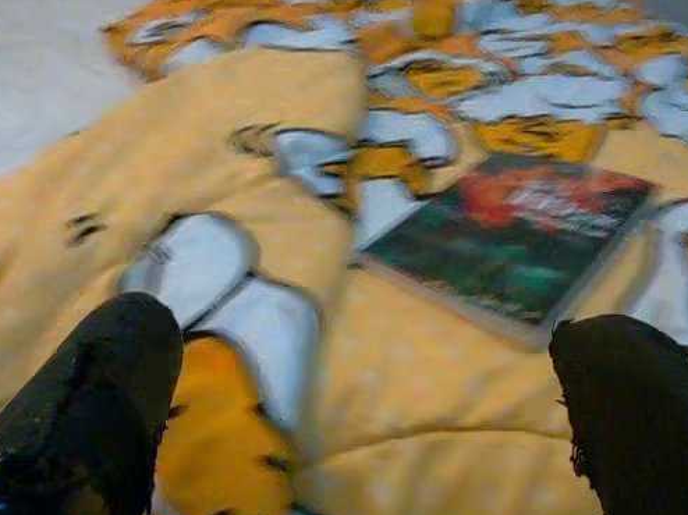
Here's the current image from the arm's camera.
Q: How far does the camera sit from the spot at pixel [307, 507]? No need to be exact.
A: around 30 cm
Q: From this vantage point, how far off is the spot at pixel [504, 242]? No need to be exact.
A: around 41 cm
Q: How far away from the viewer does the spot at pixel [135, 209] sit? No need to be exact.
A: around 39 cm
